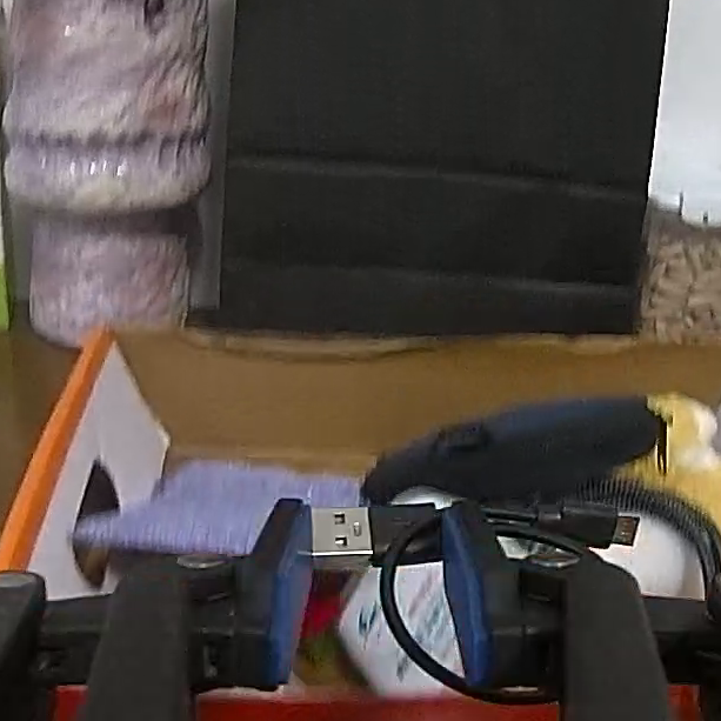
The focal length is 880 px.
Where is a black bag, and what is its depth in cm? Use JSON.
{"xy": [445, 85], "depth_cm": 50.4}
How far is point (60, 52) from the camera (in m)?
0.467
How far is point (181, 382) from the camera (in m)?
0.414
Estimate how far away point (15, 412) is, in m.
0.462
